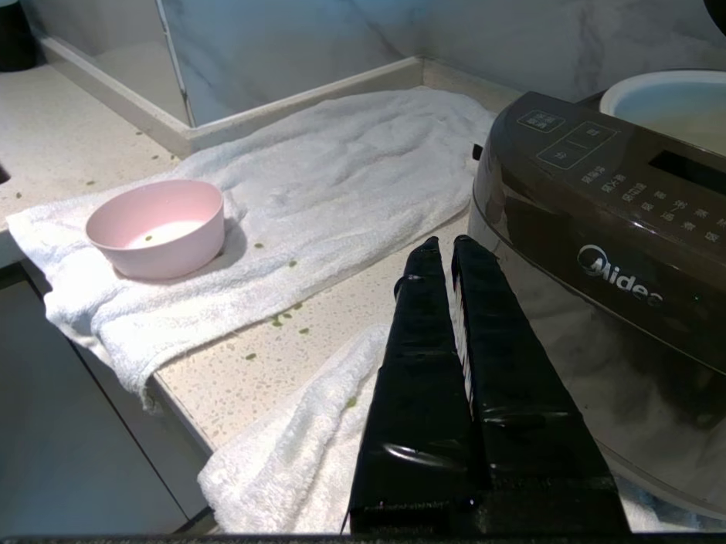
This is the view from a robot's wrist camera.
Of pixel (469, 59) and pixel (305, 319), which has the smaller depth?
Pixel (305, 319).
What distance separates pixel (640, 440) from the camera? (in centimeters)
Around 22.7 cm.
Camera distance of pixel (80, 414)? (in centimeters)
Around 72.7 cm.
What depth does the camera see pixel (354, 302) at? (in centimeters)
Around 44.0 cm.
Range to pixel (398, 106)? (in centimeters)
Around 72.4 cm.
How far away does pixel (364, 24) sit from the point where this was shot? (in centimeters)
Around 71.1 cm.
